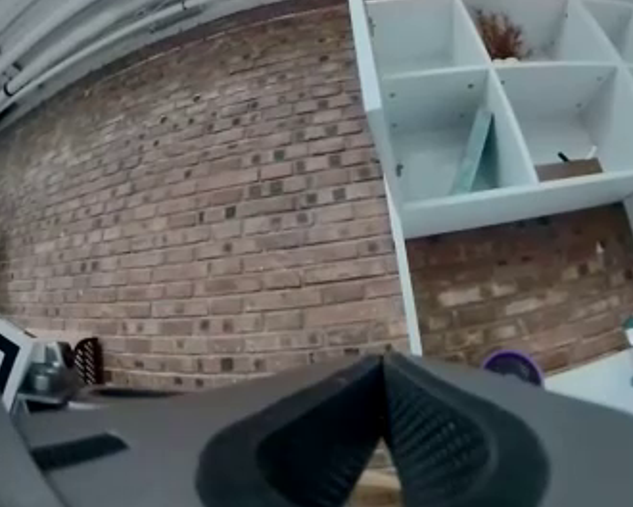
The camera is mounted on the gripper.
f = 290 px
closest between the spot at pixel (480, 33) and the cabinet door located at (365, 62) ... The cabinet door located at (365, 62).
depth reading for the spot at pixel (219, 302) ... 91.8 centimetres.
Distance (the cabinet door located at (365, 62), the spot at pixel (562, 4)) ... 95.7 centimetres.
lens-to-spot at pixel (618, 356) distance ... 50.5 centimetres.
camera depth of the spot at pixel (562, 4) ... 48.6 centimetres.
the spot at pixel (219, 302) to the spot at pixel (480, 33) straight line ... 110.0 centimetres.
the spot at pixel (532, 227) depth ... 69.1 centimetres.
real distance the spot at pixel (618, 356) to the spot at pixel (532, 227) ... 44.6 centimetres.
